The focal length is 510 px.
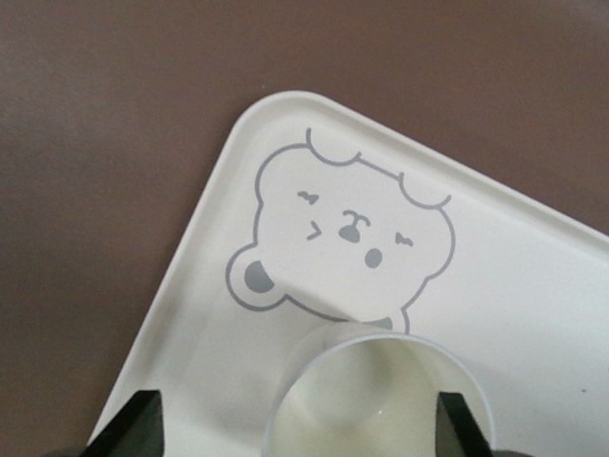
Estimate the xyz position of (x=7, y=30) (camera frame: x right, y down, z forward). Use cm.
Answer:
(-13.5, -9.0, 23.6)

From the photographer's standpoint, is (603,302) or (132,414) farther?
(603,302)

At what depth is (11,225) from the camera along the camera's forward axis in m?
0.234

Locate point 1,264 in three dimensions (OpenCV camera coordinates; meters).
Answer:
(-0.137, 0.017, 0.234)

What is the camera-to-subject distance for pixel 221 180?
234mm

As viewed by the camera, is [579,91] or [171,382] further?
[579,91]

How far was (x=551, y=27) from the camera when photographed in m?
0.256

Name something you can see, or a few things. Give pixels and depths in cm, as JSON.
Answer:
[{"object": "tray", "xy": [561, 344], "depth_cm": 25.0}]

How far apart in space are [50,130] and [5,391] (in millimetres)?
120

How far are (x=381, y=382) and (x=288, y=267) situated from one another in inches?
2.70

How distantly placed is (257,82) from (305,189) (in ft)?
0.185

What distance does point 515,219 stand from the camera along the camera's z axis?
0.817 feet

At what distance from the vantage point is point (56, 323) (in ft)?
0.771

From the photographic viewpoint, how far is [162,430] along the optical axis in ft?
0.513

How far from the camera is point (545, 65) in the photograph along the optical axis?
25.5 cm

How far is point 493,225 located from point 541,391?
0.289 ft

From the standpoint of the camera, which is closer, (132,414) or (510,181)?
(132,414)

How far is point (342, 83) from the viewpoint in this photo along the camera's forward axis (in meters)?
0.247
